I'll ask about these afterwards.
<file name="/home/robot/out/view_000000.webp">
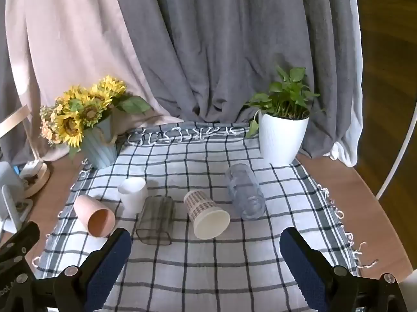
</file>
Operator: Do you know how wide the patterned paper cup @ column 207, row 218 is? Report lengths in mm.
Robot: 61 millimetres
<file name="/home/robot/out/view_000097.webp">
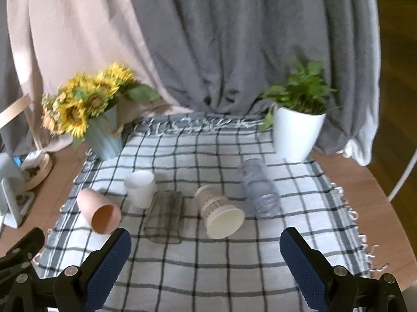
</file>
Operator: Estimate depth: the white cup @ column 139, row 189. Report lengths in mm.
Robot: 374 millimetres
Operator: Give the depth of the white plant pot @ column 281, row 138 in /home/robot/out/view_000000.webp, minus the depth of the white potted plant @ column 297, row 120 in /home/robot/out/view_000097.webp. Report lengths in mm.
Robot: 63 millimetres
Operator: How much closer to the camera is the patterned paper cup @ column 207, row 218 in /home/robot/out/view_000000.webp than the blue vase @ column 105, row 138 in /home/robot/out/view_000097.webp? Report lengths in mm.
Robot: 155 millimetres
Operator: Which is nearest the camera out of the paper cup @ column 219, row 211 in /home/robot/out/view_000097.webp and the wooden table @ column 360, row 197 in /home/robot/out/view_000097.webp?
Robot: the paper cup
